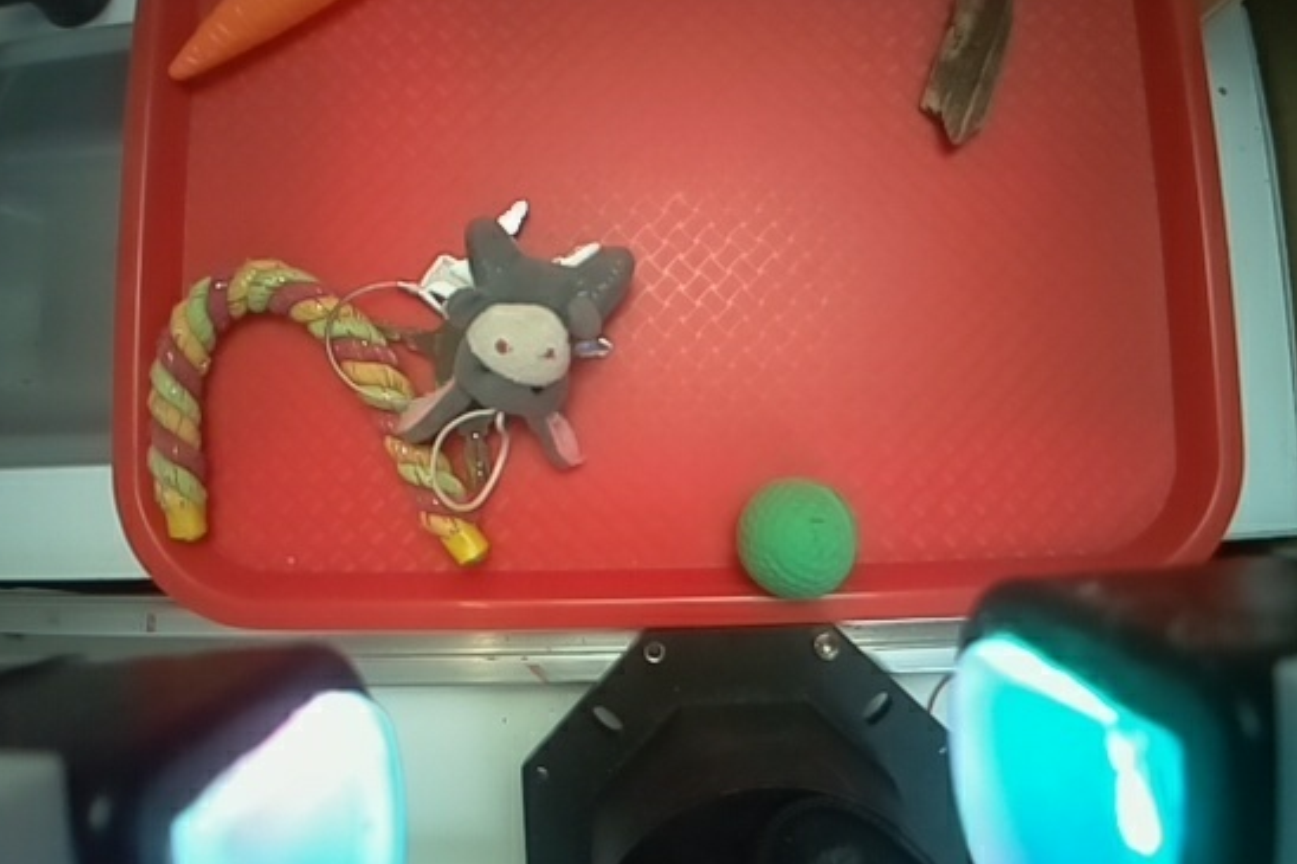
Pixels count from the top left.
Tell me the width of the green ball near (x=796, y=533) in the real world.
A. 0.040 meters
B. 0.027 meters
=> A.
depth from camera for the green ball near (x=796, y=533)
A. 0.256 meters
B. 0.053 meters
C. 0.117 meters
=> A.
